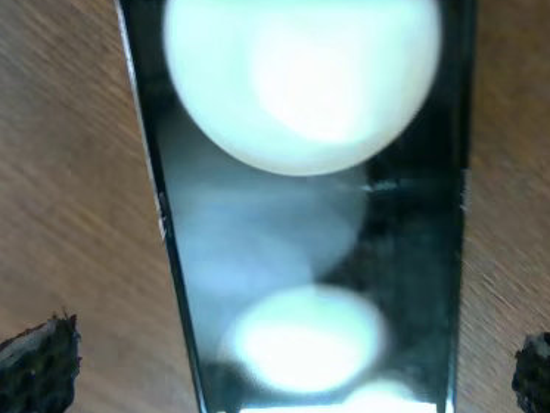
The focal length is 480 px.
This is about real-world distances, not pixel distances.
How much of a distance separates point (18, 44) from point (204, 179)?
0.165 feet

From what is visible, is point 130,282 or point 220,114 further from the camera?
point 130,282

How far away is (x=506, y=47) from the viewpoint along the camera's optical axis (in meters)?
0.10

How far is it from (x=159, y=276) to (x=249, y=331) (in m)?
0.03

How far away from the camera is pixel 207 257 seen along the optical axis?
11.7 cm

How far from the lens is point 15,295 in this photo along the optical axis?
5.21 inches

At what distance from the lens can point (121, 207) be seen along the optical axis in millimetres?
122

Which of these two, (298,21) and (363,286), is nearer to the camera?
(298,21)

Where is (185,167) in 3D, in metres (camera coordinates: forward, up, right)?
(0.109, 0.009, -0.020)

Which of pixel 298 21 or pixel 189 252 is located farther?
pixel 189 252

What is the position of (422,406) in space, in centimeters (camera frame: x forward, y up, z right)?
(13.3, -5.6, 4.1)

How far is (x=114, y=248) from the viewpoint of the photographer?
0.13 meters

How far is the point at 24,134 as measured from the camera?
4.55 inches

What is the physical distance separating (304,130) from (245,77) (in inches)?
0.66

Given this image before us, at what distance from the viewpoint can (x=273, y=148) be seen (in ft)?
0.34

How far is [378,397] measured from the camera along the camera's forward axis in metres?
0.13

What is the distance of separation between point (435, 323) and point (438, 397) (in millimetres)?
25

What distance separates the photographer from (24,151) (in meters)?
0.12

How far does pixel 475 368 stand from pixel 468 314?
0.063ft

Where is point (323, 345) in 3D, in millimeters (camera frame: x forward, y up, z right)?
(126, -36, 13)
